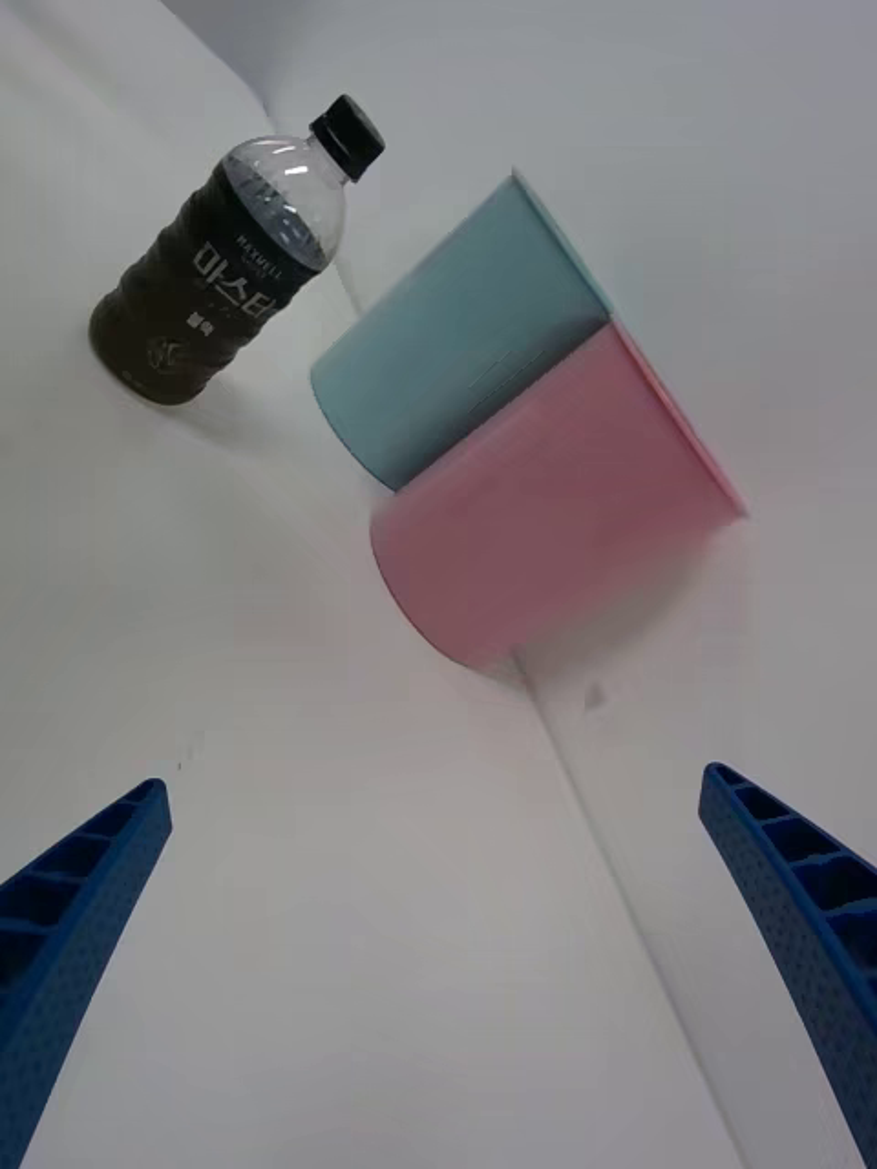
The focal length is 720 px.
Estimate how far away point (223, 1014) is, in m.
0.246
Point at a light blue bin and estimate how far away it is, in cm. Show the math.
Position in the image: (507, 294)
Edge pixels: (335, 429), (567, 243)
Size in pixels = √((567 − 335)² + (429 − 243)²) = 297 px
Physical size ≈ 22.0 cm
Depth = focal length × physical size / size in pixels = 720 × 22.0 / 297 = 53.3 cm
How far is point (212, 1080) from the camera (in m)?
0.231
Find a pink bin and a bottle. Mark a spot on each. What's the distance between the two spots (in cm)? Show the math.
Pink bin: pixel (576, 488), depth ≈ 44.9 cm
Bottle: pixel (260, 225), depth ≈ 33.8 cm
Difference across the image ≈ 20.4 cm
Depth difference = 44.9 − 33.8 = 11.1 cm
Total distance = √(difference across the image² + depth difference²) = √(20.4² + 11.1²) = 23.2 cm
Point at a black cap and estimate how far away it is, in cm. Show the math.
Position in the image: (346, 132)
Edge pixels: (329, 154), (369, 120)
Size in pixels = √((369 − 329)² + (154 − 120)²) = 52 px
Physical size ≈ 2.5 cm
Depth = focal length × physical size / size in pixels = 720 × 2.5 / 52 = 34.6 cm
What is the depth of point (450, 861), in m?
0.396
